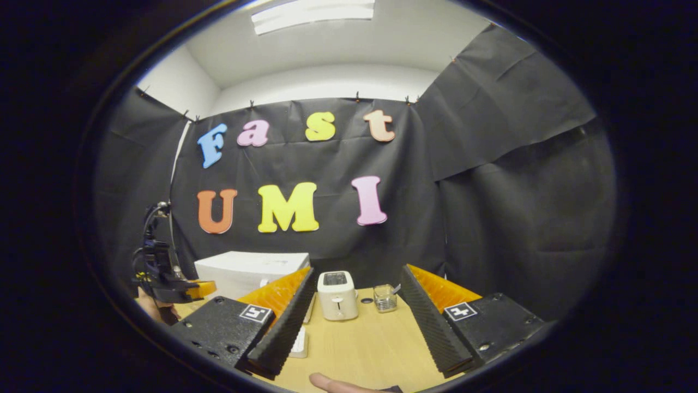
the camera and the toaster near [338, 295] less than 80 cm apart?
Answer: yes
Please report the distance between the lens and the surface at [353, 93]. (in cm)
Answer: Estimated at 122.9 cm.
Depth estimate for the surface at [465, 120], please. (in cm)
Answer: It's about 67.7 cm away.
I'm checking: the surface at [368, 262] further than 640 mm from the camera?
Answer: yes
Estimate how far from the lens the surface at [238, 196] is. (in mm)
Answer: Its depth is about 909 mm.
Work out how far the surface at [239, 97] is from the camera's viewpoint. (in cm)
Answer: Somewhere near 103.0 cm.
